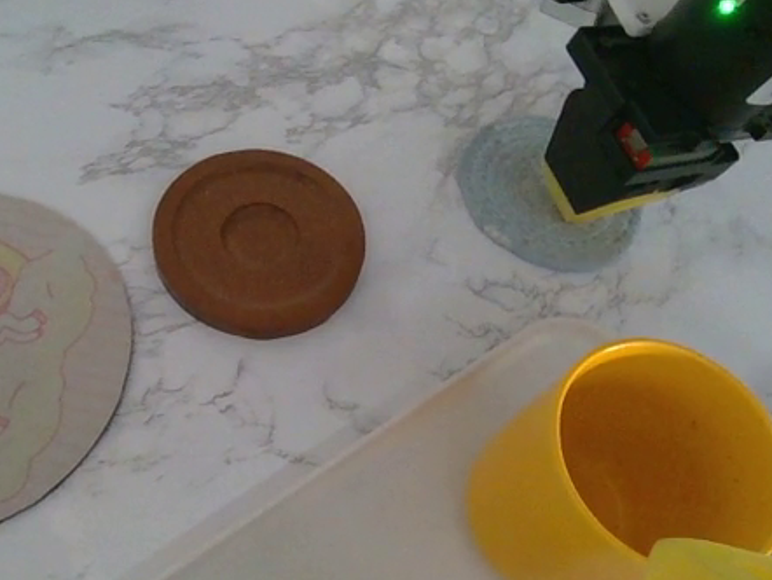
Which way must the camera pan, left or right, for the yellow cup to arrive at the middle of the frame?
(A) right
(B) left
Answer:
(A) right
From the viewpoint of someone looking back toward the camera, is the yellow cup on their left or right?
(A) right
(B) left
Answer:
(B) left
To grab the brown coaster at column 259, row 241, should the gripper move toward the left or right side of the image?
(A) left
(B) right
Answer:
(A) left
